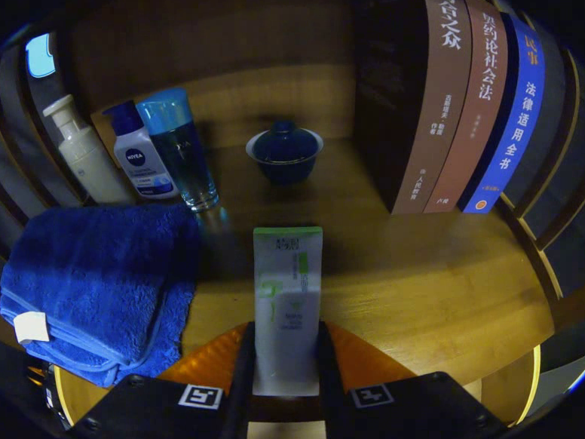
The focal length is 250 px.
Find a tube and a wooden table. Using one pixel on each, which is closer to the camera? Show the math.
Tube: at (287, 302), depth ≈ 11.8 cm
Wooden table: at (403, 287), depth ≈ 16.8 cm
Depths: 11.8 < 16.8
Closer: tube
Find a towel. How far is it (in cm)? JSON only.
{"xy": [102, 287], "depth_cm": 11.7}
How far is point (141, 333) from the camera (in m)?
0.111
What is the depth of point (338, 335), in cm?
11.6
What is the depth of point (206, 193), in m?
0.228
